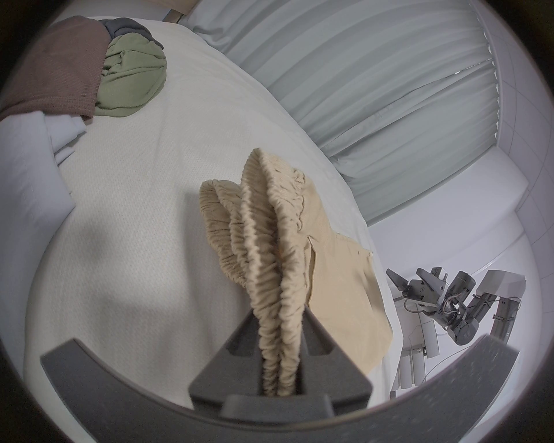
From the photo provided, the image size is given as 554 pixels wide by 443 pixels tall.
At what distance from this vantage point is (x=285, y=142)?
0.367 meters

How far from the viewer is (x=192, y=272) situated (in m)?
0.082

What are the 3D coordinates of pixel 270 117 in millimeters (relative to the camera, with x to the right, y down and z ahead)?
(-20, -310, 391)

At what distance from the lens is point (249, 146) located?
20.5 cm

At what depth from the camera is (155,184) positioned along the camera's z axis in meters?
0.084

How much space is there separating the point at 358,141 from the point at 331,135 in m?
0.265

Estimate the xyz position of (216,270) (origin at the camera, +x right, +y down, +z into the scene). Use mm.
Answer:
(-41, 33, 94)

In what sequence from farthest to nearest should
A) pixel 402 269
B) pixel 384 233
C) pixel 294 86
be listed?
pixel 384 233
pixel 402 269
pixel 294 86

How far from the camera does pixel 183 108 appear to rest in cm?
13.2

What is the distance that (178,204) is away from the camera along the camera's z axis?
3.66 inches

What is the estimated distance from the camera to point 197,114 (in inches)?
5.83

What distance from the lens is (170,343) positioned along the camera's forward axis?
5.3 centimetres

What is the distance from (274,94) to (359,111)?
65.1 cm

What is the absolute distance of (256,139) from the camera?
0.766ft

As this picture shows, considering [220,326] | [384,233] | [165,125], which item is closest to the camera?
[220,326]

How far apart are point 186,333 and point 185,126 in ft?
0.590

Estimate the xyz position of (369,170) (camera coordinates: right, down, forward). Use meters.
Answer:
(0.891, -0.500, 1.257)

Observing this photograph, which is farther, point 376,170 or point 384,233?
point 384,233

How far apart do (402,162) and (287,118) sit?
1291 mm

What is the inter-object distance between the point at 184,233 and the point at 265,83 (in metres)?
1.119

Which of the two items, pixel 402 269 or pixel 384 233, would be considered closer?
pixel 402 269

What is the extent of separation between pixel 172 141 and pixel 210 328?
15.0 centimetres

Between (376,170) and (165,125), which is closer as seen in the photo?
(165,125)
